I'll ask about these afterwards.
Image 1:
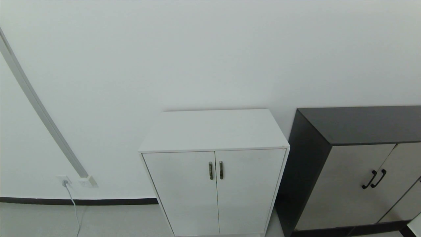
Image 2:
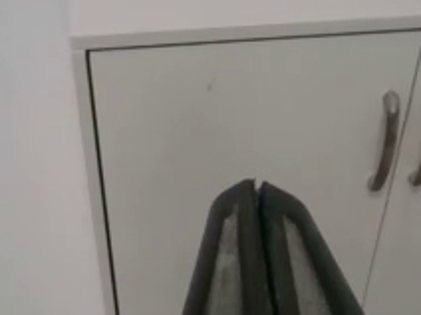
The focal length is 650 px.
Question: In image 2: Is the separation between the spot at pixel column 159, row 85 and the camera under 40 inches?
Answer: Yes

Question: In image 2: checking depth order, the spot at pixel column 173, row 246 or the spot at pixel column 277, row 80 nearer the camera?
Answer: The spot at pixel column 277, row 80

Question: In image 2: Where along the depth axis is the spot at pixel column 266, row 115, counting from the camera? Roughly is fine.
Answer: Around 24 inches

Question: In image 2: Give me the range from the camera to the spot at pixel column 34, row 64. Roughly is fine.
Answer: Around 33 inches

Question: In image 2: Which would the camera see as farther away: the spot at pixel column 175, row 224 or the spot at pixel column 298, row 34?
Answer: The spot at pixel column 175, row 224

